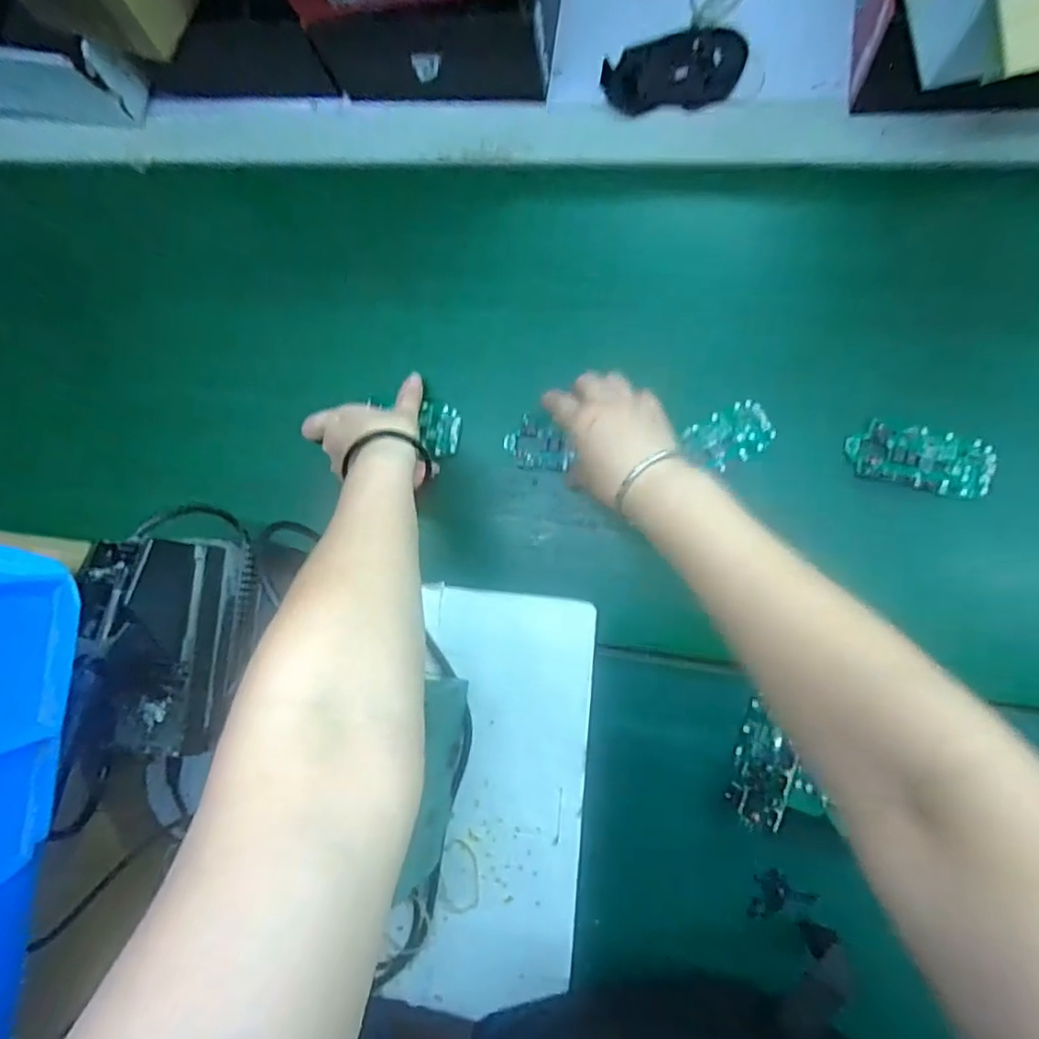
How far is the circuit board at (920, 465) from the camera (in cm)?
47.1
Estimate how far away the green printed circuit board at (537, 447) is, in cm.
52.5
